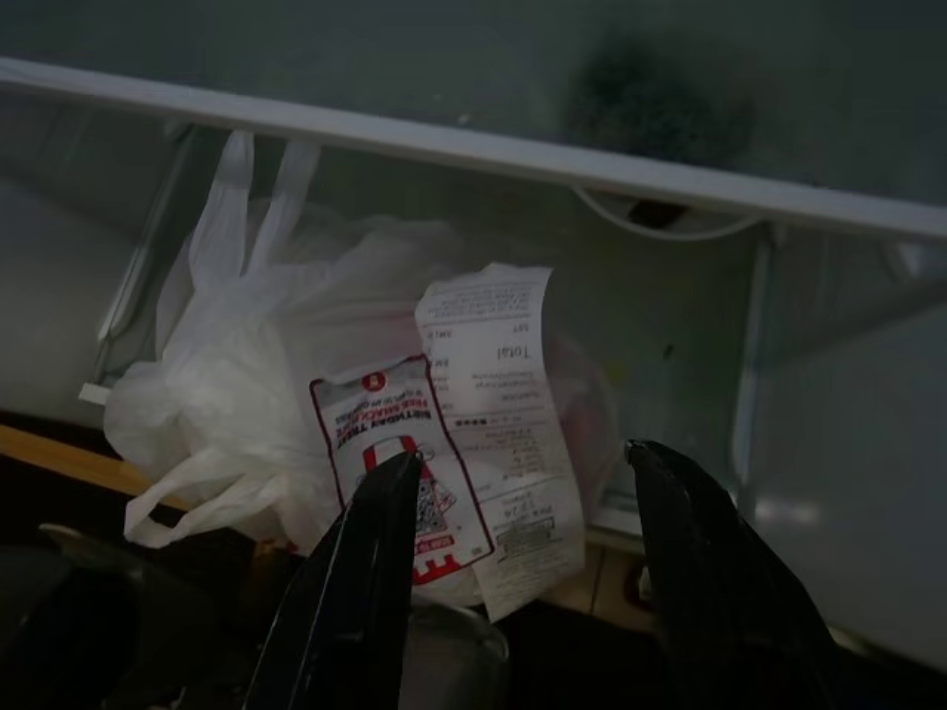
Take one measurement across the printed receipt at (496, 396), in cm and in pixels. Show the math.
Real span ≈ 16.2 cm
Endpoints: (480, 273), (524, 604)
Span in the image = √((524 − 480)² + (604 − 273)²) = 334 px
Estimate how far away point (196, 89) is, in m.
0.217
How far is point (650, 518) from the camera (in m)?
0.101
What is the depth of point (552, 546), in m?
0.281
